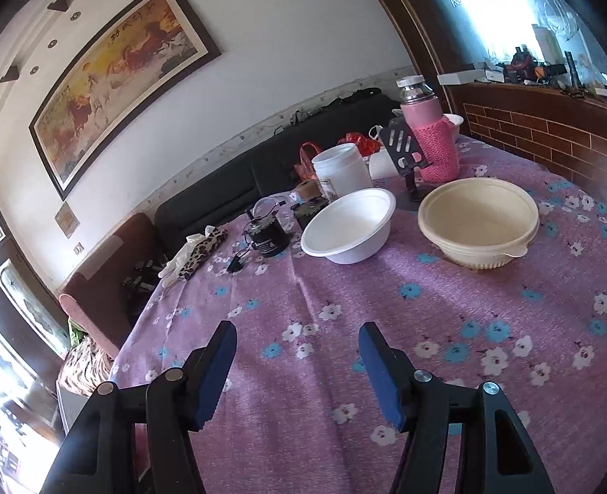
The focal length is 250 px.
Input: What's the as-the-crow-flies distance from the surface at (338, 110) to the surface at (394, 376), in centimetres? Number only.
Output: 151.8
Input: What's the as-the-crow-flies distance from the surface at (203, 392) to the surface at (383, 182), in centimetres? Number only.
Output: 48.4
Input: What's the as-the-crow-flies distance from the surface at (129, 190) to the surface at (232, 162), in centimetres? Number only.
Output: 95.5
